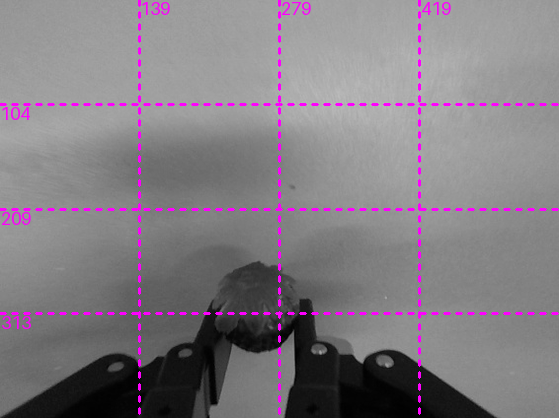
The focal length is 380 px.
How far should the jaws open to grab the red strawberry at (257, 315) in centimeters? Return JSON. {"estimate_cm": 3.3}
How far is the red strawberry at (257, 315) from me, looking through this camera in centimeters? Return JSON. {"estimate_cm": 13.4}
